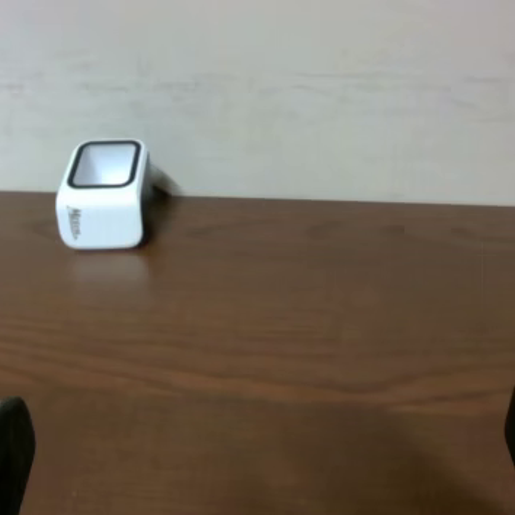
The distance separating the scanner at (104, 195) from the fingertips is 0.417 m.
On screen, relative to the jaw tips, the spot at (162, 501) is lower.
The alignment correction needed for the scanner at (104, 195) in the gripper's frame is 0.159 m left and 0.065 m down.
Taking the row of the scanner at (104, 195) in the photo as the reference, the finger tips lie below it.
